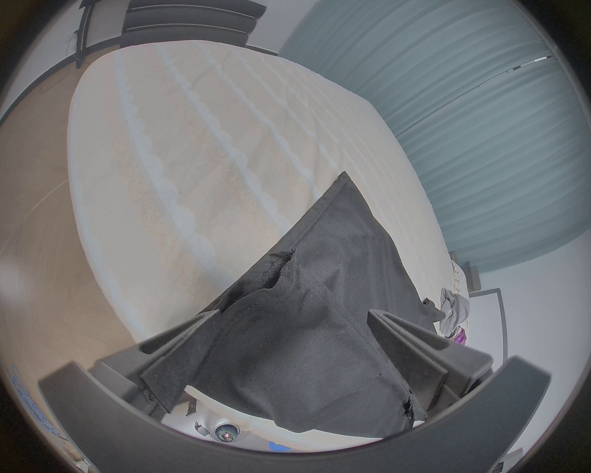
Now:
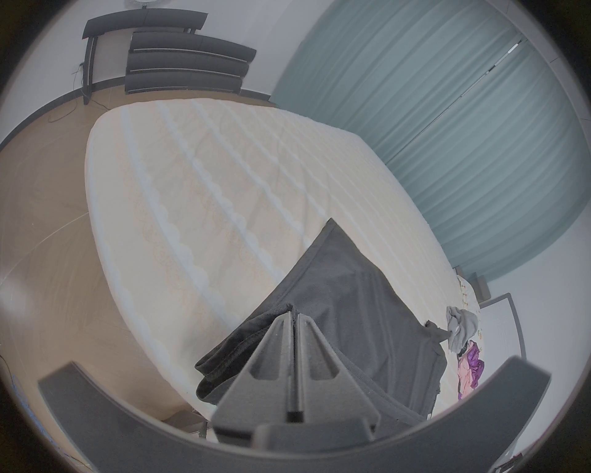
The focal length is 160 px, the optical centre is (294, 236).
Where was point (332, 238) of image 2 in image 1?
[344, 193]
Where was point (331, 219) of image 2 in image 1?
[344, 172]
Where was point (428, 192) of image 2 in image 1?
[435, 172]
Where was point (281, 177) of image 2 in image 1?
[290, 120]
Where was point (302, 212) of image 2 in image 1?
[312, 160]
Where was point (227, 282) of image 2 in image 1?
[219, 228]
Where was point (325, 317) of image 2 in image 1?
[334, 280]
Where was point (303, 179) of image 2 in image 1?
[314, 128]
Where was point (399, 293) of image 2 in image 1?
[404, 265]
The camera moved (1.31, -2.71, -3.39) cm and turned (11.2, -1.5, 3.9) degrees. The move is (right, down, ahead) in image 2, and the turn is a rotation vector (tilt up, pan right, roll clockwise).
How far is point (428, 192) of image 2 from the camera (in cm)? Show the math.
In image 1: (435, 172)
Lens distortion: too large to triangulate
Estimated depth ~ 116.9 cm
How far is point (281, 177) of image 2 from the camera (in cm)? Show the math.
In image 1: (290, 120)
Lens distortion: too large to triangulate
Estimated depth ~ 28.8 cm
